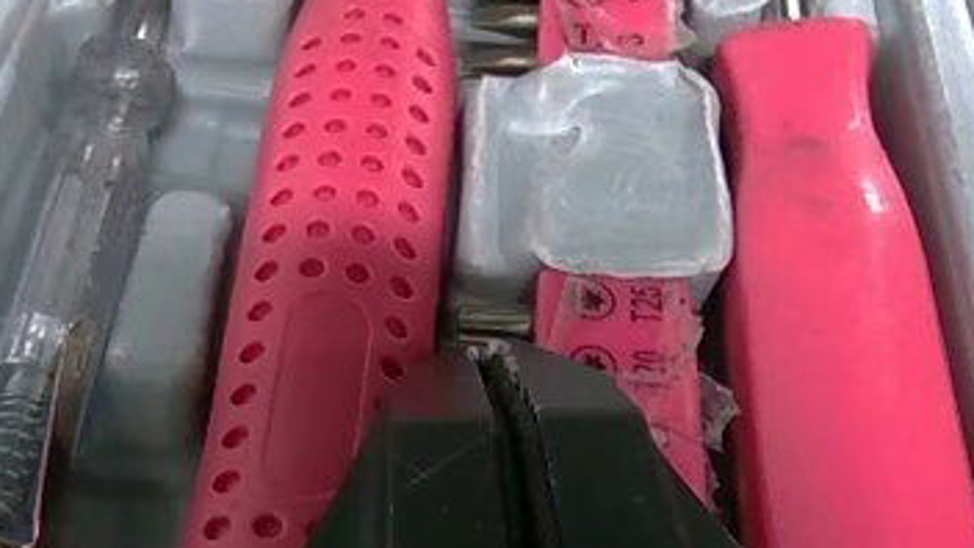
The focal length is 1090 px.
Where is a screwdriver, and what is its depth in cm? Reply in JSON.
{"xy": [861, 518], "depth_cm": 9.1}
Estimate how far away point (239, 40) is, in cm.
13.5
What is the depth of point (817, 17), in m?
0.132
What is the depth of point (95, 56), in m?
0.128
